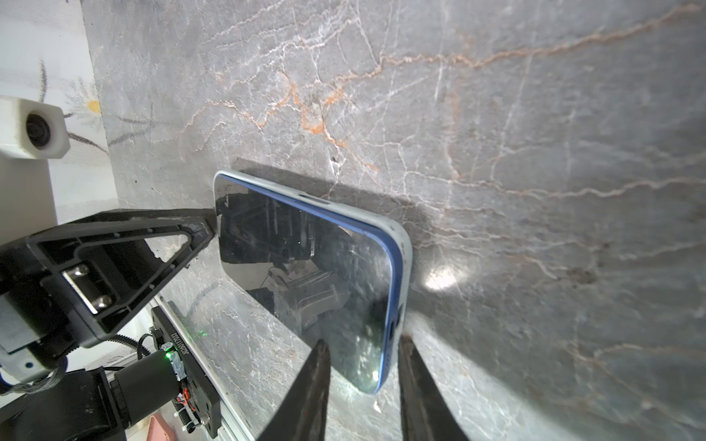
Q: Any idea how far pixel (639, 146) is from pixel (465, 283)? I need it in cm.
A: 5.9 centimetres.
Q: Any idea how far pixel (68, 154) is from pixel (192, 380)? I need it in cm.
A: 41.6 centimetres.
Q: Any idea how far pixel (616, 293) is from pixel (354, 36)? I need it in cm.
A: 11.8 centimetres.
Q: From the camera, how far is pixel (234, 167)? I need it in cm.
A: 17.8 centimetres.
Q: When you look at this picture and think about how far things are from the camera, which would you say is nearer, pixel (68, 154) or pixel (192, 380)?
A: Pixel (192, 380).
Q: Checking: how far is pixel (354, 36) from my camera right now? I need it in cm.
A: 10.1 centimetres.
